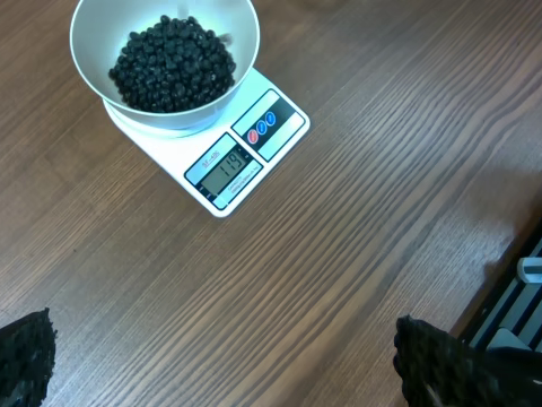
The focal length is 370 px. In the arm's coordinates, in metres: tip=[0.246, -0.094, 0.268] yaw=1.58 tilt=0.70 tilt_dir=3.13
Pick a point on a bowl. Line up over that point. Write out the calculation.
Bowl: at (107, 18)
Where the gripper would land: (226, 305)
Error right in the picture ≈ -0.118 m
Error up in the picture ≈ 0.268 m
Picture right, in the arm's axes = (cos(yaw), sin(yaw)) = (cos(1.58), sin(1.58)) = (-0.009, 1.000)
Picture up, in the arm's axes = (-sin(yaw), cos(yaw)) = (-1.000, -0.009)
Move = error right × picture right + error up × picture up = -0.118 × (-0.009, 1.000) + 0.268 × (-1.000, -0.009) = (-0.267, -0.120) m
Goal = tip + move = (0.246, -0.094) + (-0.267, -0.120) = (-0.021, -0.214) m
Distance to move = √((-0.267)² + (-0.120)²) = 0.293 m
Lined up before moving (within 0.02 m)? 0.293 ≥ 0.02, so no
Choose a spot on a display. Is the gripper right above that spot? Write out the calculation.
Display: at (225, 171)
Where the gripper would land: (226, 305)
Error right in the picture ≈ -0.003 m
Error up in the picture ≈ 0.135 m
Picture right, in the arm's axes = (cos(yaw), sin(yaw)) = (cos(1.58), sin(1.58)) = (-0.009, 1.000)
Picture up, in the arm's axes = (-sin(yaw), cos(yaw)) = (-1.000, -0.009)
Move = error right × picture right + error up × picture up = -0.003 × (-0.009, 1.000) + 0.135 × (-1.000, -0.009) = (-0.135, -0.004) m
Goal = tip + move = (0.246, -0.094) + (-0.135, -0.004) = (0.111, -0.098) m
Distance to move = √((-0.135)² + (-0.004)²) = 0.135 m
Lined up (within 0.02 m)? 0.135 ≥ 0.02, so no
